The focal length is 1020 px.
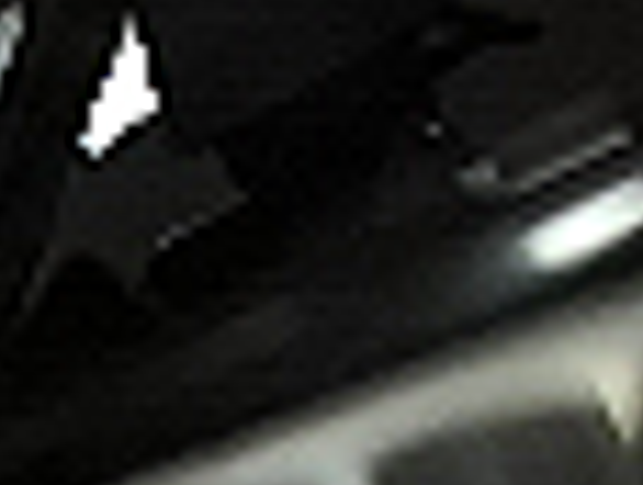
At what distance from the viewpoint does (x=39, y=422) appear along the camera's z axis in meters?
0.110

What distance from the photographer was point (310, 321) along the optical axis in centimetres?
9.0

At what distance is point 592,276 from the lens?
0.075 m

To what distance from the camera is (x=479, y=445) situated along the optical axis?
84 mm

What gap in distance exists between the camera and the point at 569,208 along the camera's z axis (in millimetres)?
77

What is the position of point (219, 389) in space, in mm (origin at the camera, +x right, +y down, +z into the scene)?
(-9, 13, 95)

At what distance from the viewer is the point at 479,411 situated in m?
0.081

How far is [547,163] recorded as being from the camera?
8.0cm

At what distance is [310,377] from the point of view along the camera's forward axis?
0.088 meters

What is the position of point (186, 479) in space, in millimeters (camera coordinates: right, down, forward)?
(-13, 22, 97)

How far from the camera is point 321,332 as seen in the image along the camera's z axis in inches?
3.49
